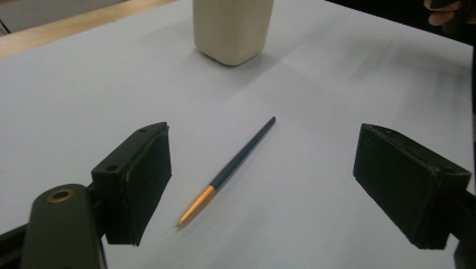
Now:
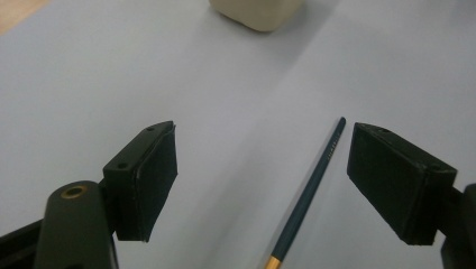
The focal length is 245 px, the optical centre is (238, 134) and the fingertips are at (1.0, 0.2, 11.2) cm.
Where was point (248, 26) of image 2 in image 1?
[219, 61]
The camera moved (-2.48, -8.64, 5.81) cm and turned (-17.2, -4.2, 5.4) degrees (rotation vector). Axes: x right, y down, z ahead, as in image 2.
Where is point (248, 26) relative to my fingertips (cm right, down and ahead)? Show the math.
In image 1: (219, 61)
Lens distortion: small
Without the rotation = (219, 61) rotated by (17.2, 4.2, -5.4) degrees = (224, -28)
Disparity in y = -28 − 26 = -54 px
Pixels from centre = -28 − 134 = -162 px
Depth = (focal length × move down − pixels from centre × move ahead) / disparity = (245 × (-8.64) − (-162) × 5.81) / (-54) = (-2116.8 − (-941.22)) / (-54) = -1175.58 / (-54) = 21.8 cm
Right of the camera ≈ 1.0 cm
Down from the camera ≈ -9.8 cm
Offset = (right, down, depth) − fingertips = (1.0, -9.8, 21.8) − (1.0, 0.2, 11.2) = (0.0, -10.0, 10.6) cm
Would closing now pinch that exact spot? no
